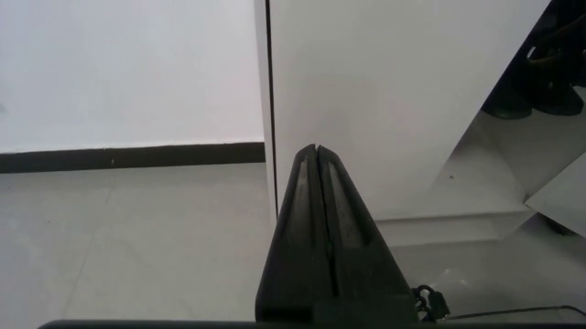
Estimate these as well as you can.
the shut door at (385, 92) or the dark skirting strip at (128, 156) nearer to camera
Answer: It looks like the shut door is nearer.
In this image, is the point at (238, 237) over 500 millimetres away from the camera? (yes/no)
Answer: yes
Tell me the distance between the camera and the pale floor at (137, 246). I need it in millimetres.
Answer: Around 597 millimetres.
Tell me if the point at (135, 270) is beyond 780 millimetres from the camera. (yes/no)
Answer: no
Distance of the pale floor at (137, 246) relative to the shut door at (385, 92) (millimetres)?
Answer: About 552 millimetres, straight-line.
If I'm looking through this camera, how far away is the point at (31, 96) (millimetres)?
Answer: It's roughly 550 millimetres from the lens.
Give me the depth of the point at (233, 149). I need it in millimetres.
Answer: 686 millimetres or so.
